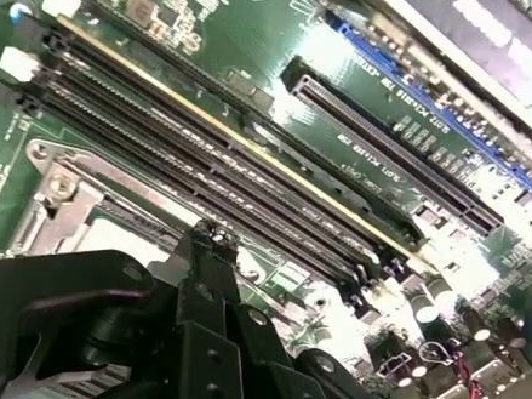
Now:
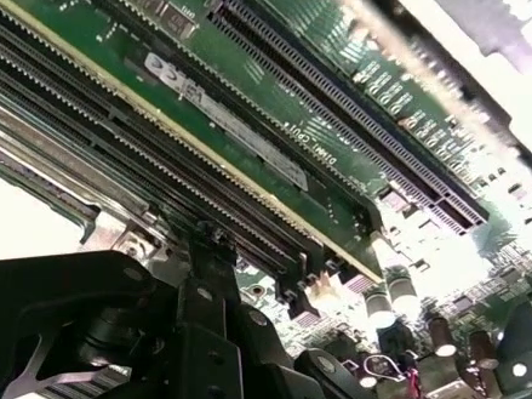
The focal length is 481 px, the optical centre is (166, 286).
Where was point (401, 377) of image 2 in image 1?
[449, 361]
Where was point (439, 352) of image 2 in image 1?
[477, 337]
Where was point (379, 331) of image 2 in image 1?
[424, 326]
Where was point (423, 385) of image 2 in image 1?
[468, 366]
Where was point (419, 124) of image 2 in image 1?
[443, 157]
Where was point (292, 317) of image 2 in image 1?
[359, 317]
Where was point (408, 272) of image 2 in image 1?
[442, 273]
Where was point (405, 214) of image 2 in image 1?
[437, 226]
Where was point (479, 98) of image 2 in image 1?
[524, 130]
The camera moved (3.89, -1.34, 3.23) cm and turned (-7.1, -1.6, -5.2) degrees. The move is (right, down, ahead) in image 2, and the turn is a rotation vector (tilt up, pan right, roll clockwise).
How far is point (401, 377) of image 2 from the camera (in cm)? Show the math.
In image 1: (449, 361)
Lens distortion: small
With the camera's turn undone = (449, 361) rotated by (7.1, 1.6, 5.2) degrees = (458, 328)
Disparity in x = 458 − 401 = 57 px
Pixels from centre = 458 − 166 = 292 px
Depth = (focal length × move right − pixels from centre × move ahead) ÷ disparity = (481 × 3.89 − 292 × 3.23) ÷ 57 = (1871.09 − 943.16) ÷ 57 = 927.93 ÷ 57 = 16.3 cm
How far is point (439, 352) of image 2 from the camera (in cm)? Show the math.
In image 1: (477, 337)
Lens distortion: small
With the camera's turn undone = (477, 337) rotated by (7.1, 1.6, 5.2) degrees = (490, 306)
Disparity in x = 490 − 439 = 51 px
Pixels from centre = 490 − 166 = 324 px
Depth = (focal length × move right − pixels from centre × move ahead) ÷ disparity = (481 × 3.89 − 324 × 3.23) ÷ 51 = (1871.09 − 1046.52) ÷ 51 = 824.57 ÷ 51 = 16.2 cm
